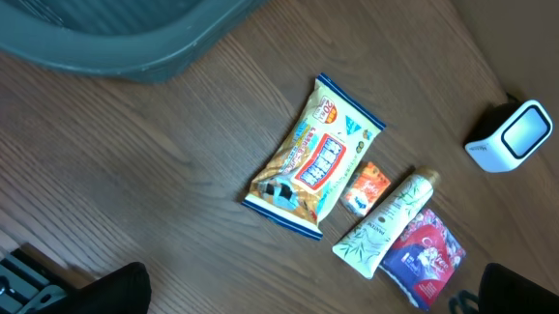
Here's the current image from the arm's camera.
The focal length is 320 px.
(1) Say how far the tool tip is from the snack bag near x=312, y=154.
a) 0.874 metres
b) 0.354 metres
c) 0.556 metres
Solution: b
